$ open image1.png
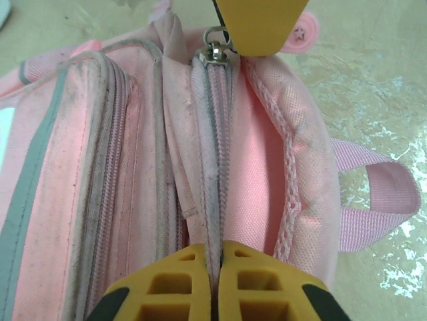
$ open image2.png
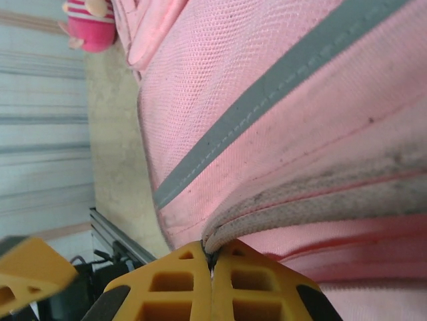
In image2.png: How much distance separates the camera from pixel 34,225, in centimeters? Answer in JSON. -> {"result_cm": 66.0}
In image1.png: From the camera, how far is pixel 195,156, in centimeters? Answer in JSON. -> {"result_cm": 9.5}
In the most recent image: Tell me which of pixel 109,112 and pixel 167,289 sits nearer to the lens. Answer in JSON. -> {"result": "pixel 167,289"}
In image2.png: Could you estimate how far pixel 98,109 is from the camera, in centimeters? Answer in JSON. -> {"result_cm": 57.4}
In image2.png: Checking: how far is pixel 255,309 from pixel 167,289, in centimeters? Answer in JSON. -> {"result_cm": 2.7}
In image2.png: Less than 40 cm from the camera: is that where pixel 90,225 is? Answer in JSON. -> {"result": false}
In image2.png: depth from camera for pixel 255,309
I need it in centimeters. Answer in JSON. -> {"result_cm": 6.0}
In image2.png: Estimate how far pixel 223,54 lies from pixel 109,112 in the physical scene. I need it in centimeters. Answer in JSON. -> {"result_cm": 45.1}
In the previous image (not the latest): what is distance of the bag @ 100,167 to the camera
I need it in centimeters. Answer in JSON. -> {"result_cm": 12.1}
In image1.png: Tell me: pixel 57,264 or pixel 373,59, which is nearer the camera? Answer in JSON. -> {"result": "pixel 57,264"}
